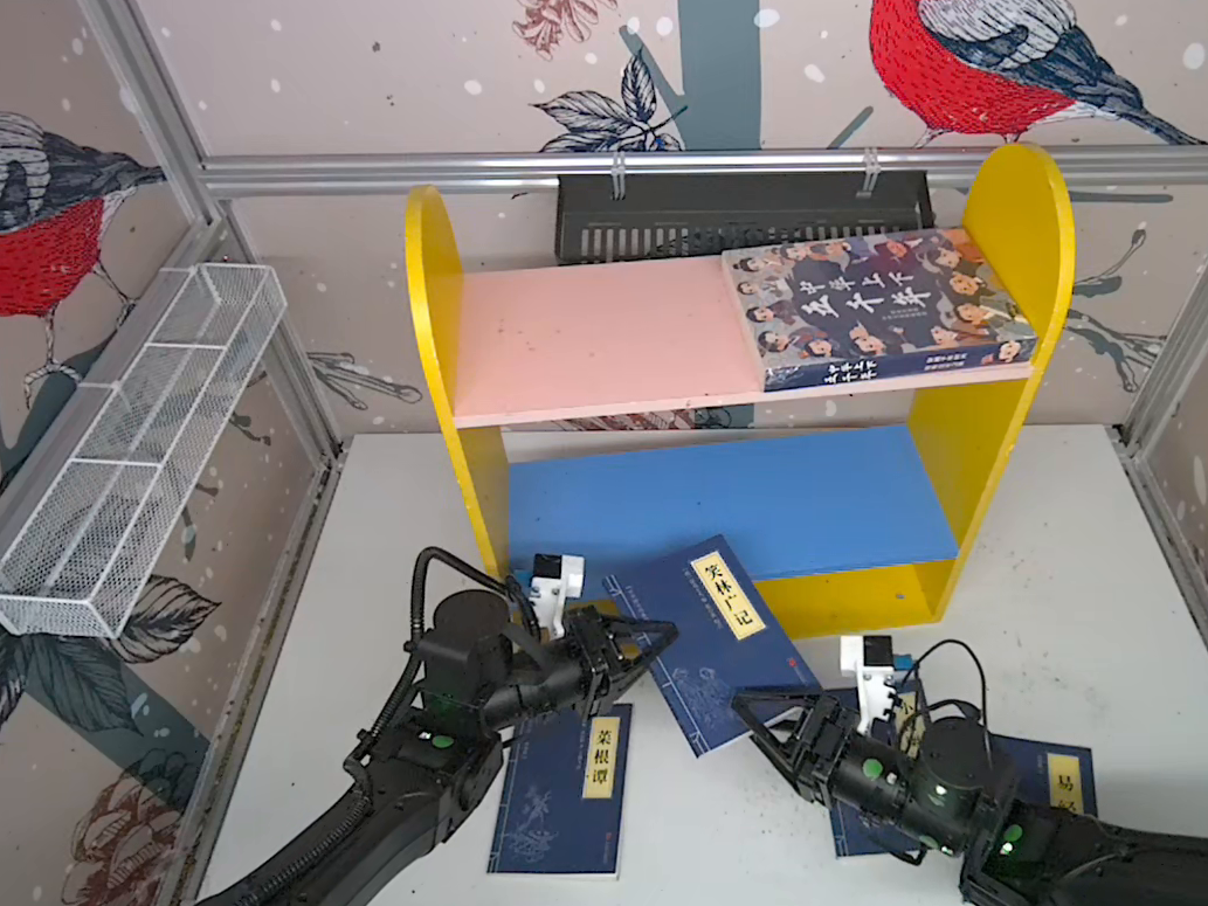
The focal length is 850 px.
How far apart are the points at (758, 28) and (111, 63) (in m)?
0.639
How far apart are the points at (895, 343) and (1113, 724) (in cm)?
54.3
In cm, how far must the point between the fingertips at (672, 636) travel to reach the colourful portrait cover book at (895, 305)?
35.2
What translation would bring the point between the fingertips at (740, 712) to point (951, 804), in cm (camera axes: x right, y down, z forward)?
14.1, 3.2, -14.3
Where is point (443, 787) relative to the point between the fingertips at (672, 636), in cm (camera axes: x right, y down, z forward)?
-15.7, 7.9, -17.9
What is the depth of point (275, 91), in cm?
89.3
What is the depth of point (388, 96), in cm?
90.6
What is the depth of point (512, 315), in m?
0.766
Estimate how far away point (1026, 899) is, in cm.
60.8
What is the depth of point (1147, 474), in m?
1.243
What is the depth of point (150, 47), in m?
0.837
